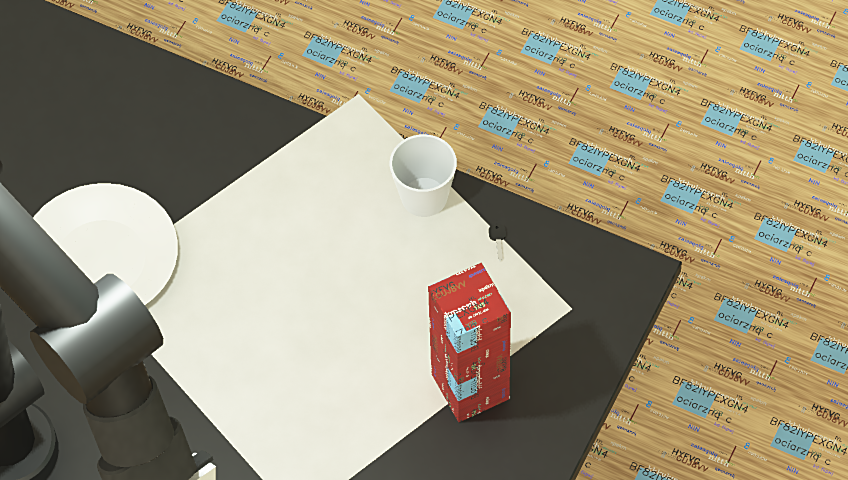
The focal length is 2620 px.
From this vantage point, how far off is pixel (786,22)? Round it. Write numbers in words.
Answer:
four hundred fourteen centimetres
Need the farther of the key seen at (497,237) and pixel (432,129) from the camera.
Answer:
pixel (432,129)
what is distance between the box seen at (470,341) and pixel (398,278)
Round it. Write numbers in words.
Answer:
twenty-eight centimetres
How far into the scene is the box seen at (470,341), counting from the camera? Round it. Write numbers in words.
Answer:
two hundred ninety-one centimetres
